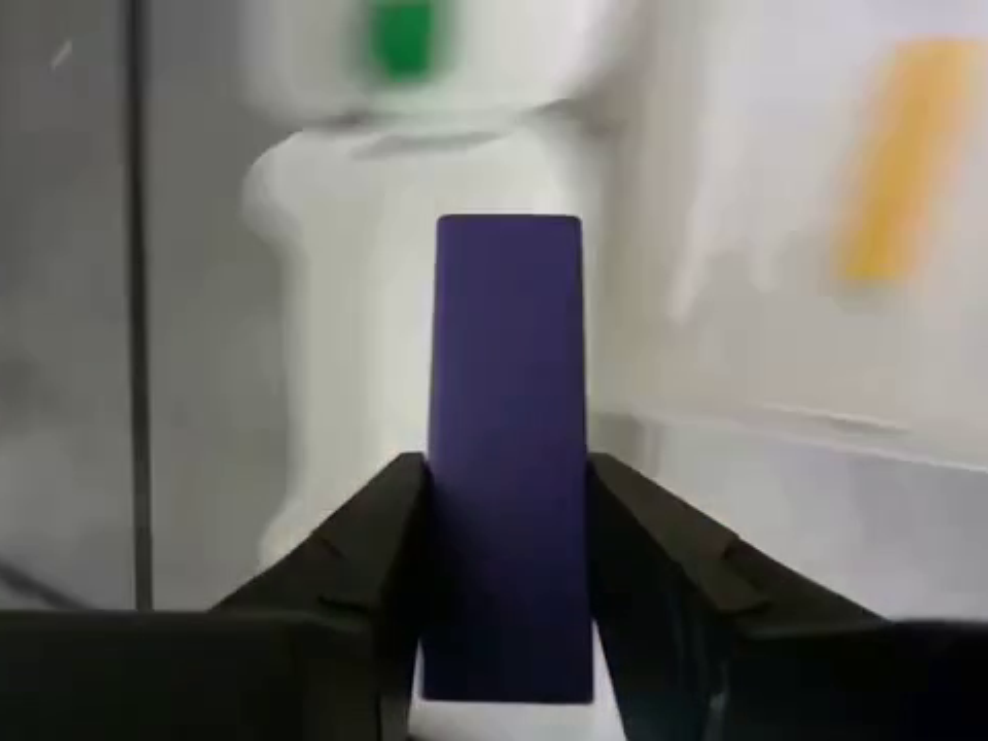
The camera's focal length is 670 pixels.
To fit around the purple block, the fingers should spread 2.3cm.
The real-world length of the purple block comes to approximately 7.2cm.
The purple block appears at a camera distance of 9.1cm.
